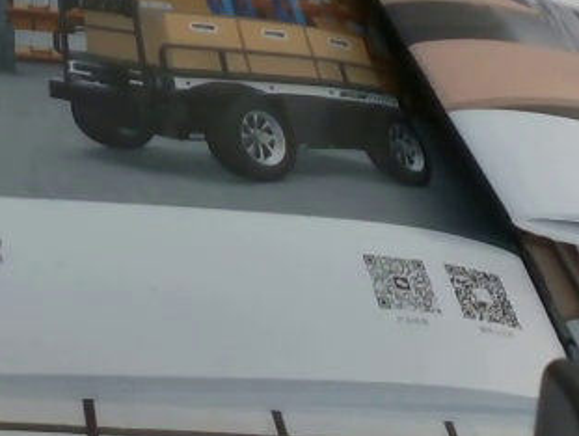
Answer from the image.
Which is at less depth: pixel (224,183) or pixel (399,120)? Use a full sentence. Of pixel (224,183) and pixel (399,120), the one in front from the camera's view is pixel (224,183).
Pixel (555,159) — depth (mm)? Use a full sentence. The range from the camera to pixel (555,159) is 356 millimeters.
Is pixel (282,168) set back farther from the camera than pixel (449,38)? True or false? false
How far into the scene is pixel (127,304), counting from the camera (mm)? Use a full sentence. Pixel (127,304) lies at roughly 281 millimeters from the camera.
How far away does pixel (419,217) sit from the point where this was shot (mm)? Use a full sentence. The depth of pixel (419,217) is 337 millimeters.
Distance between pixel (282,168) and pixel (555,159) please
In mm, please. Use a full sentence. The real-world distance between pixel (282,168) and pixel (555,159) is approximately 87 millimeters.
